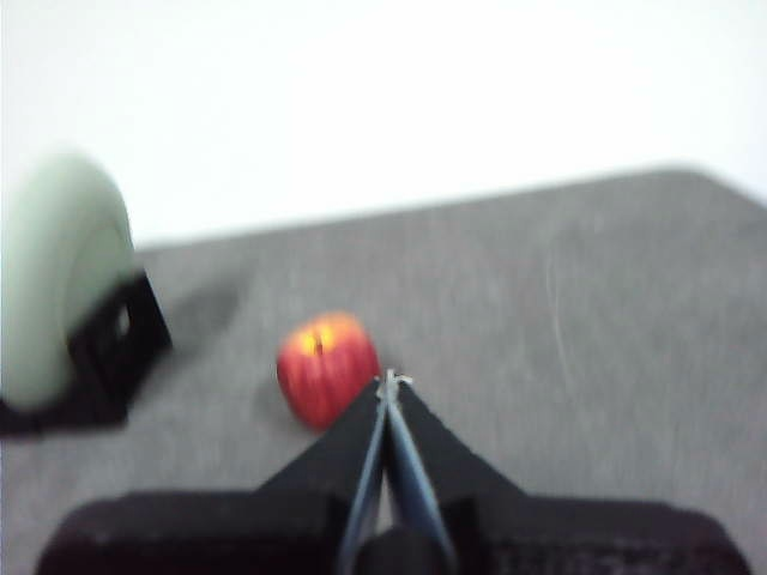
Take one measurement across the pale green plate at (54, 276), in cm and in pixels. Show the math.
Physical span ~ 17.3 cm
Edge pixels: (66, 386), (69, 155)
Span in pixels = sqrt((69 - 66)**2 + (386 - 155)**2) = 231 px
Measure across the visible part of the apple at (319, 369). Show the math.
Physical span ~ 7.4 cm
Edge pixels: (288, 402), (362, 327)
Span in pixels = sqrt((362 - 288)**2 + (402 - 327)**2) = 105 px
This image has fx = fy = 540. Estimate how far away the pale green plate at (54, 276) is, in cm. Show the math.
Distance from the camera = focal length * physical span / span in pixels = 540 * 17.3 / 231 = 40.4 cm
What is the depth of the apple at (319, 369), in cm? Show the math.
Distance from the camera = focal length * physical span / span in pixels = 540 * 7.4 / 105 = 38.1 cm
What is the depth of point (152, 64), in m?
0.693
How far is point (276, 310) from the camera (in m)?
0.562
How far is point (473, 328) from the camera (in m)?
0.476
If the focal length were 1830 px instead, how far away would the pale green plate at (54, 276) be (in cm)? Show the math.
Distance from the camera = focal length * physical span / span in pixels = 1830 * 17.3 / 231 = 137.1 cm
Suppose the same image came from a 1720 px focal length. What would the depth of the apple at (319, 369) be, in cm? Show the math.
Distance from the camera = focal length * physical span / span in pixels = 1720 * 7.4 / 105 = 121.2 cm
